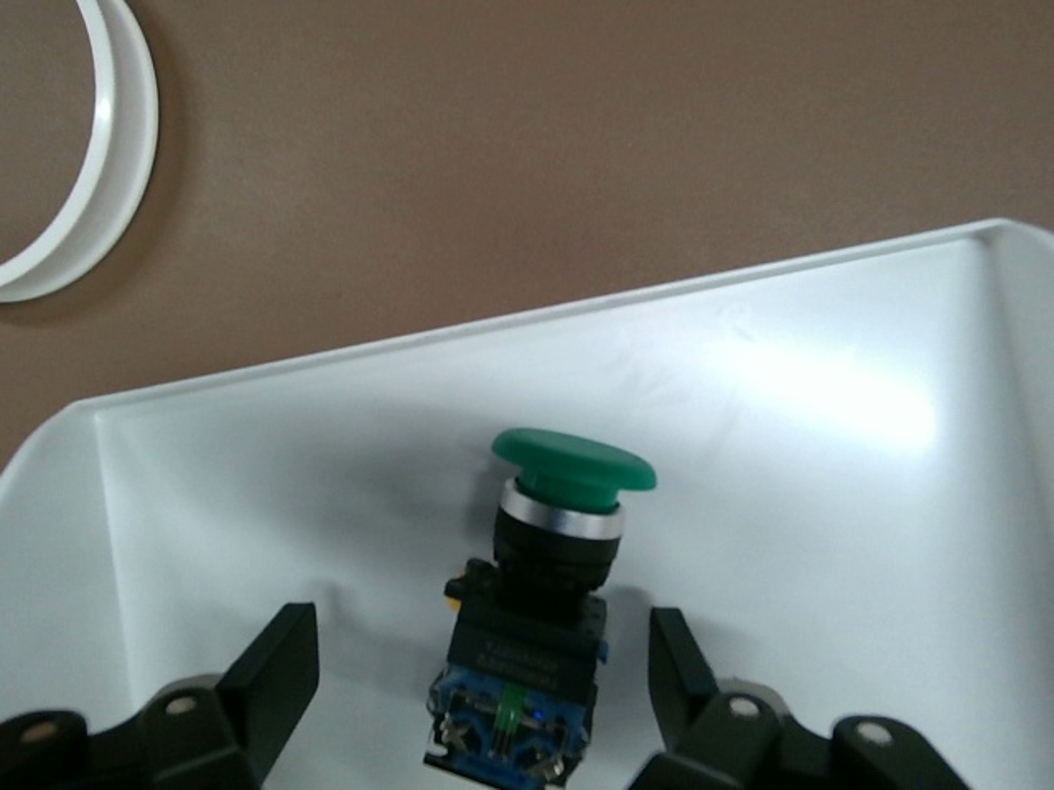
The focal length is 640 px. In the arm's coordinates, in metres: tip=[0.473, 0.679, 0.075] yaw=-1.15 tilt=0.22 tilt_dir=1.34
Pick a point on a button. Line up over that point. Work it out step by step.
Button: at (549, 580)
Going straight down, the gripper lands at: (489, 629)
Offset right in the image ≈ 0.018 m
Offset up in the image ≈ 0.017 m
Image right, in the arm's axes = (cos(yaw), sin(yaw)) = (cos(-1.15), sin(-1.15)) = (0.408, -0.913)
Image up, in the arm's axes = (-sin(yaw), cos(yaw)) = (0.913, 0.408)
Move = offset right · image right + offset up · image up = 0.018 · (0.408, -0.913) + 0.017 · (0.913, 0.408) = (0.023, -0.009) m
Goal = tip + move = (0.473, 0.679) + (0.023, -0.009) = (0.496, 0.670) m
Length of the move = √(0.023² + (-0.009)²) = 0.025 m
Already lined up (within 0.02 m)? 0.025 ≥ 0.02, so no
